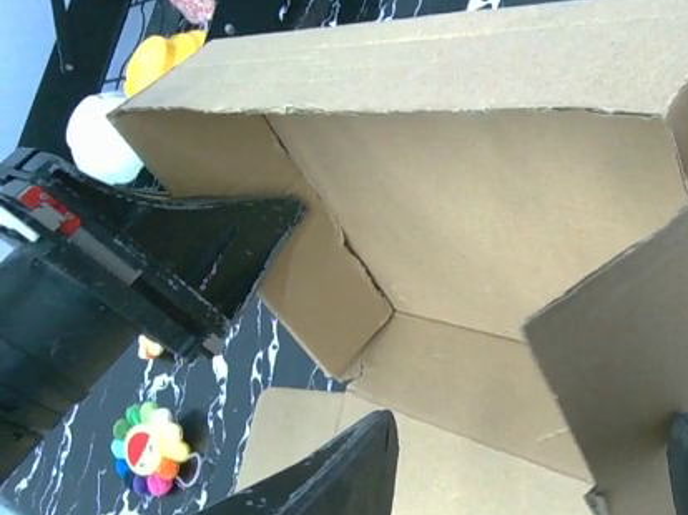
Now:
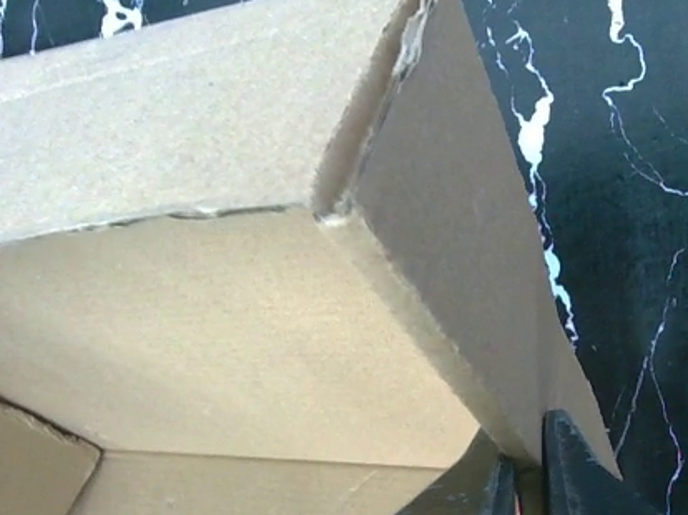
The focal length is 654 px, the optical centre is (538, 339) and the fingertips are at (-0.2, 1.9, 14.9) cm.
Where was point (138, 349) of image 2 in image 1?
[463, 225]
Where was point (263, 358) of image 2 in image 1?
[549, 248]
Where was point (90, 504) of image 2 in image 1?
[379, 346]
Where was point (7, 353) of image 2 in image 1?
[375, 213]
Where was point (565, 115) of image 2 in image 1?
out of view
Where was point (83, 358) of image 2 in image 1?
[422, 225]
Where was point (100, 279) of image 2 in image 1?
[464, 165]
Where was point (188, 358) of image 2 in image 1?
[495, 239]
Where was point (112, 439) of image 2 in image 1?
[406, 301]
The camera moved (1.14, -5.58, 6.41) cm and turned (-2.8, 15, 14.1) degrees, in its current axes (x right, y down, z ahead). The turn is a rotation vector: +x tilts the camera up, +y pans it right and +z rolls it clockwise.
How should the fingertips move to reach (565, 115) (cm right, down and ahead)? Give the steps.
Match in image 1: out of view, so can't triangulate
Depth by eye ~ 25.3 cm
Right of the camera = (x - centre x) * depth / focal length = (565 - 538) * 25.3 / 654 = 1.0 cm
Down from the camera = (y - centre y) * depth / focal length = (115 - 339) * 25.3 / 654 = -8.7 cm
Offset = (right, down, depth) - fingertips = (1.0, -8.7, 25.3) - (-0.2, 1.9, 14.9) = (1.2, -10.6, 10.4) cm
Between the fingers? no
